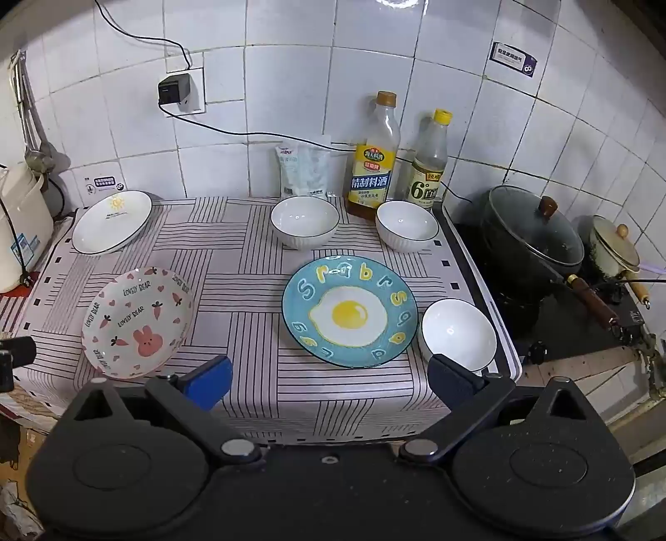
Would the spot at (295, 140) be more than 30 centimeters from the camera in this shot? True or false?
true
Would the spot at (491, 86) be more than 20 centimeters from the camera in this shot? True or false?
true
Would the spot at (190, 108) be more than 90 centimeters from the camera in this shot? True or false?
false
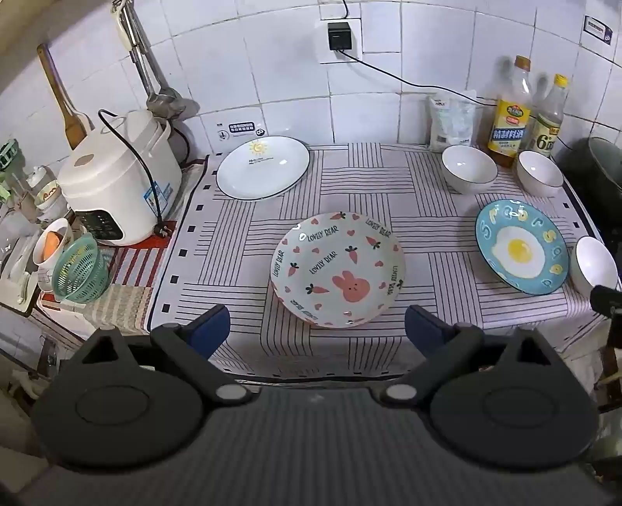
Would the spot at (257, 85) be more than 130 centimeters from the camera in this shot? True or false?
false
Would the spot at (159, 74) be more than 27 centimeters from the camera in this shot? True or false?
true
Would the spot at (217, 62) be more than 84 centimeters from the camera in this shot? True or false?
false
